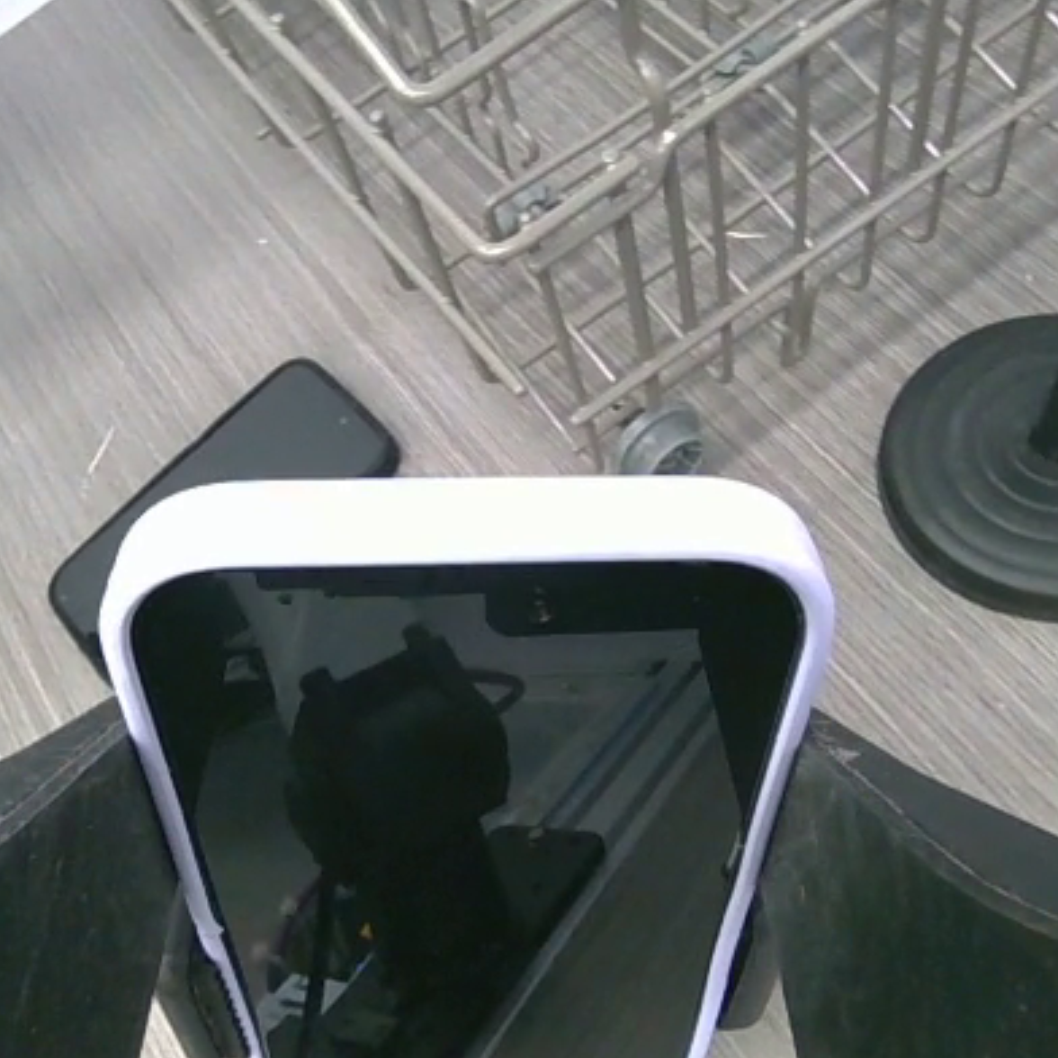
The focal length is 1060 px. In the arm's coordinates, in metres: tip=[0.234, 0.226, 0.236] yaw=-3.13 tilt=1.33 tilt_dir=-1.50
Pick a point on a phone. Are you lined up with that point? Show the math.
Phone: pixel (468, 800)
Where the gripper would land if it went straight down: (470, 709)
Offset right in the picture: about 0.005 m
Offset up in the picture: about -0.017 m
Picture right, in the arm's axes = (cos(yaw), sin(yaw)) = (cos(-3.13), sin(-3.13)) = (-1.000, -0.012)
Picture up, in the arm's axes = (-sin(yaw), cos(yaw)) = (0.012, -1.000)
Move = offset right * picture right + offset up * picture up = 0.005 * (-1.000, -0.012) + (-0.017) * (0.012, -1.000) = (-0.005, 0.017) m
New position = tip + move = (0.234, 0.226) + (-0.005, 0.017) = (0.229, 0.243) m
Distance to move = sqrt((-0.005)^2 + 0.017^2) = 0.018 m
Lined up (within 0.02 m)? 0.018 < 0.02, so yes
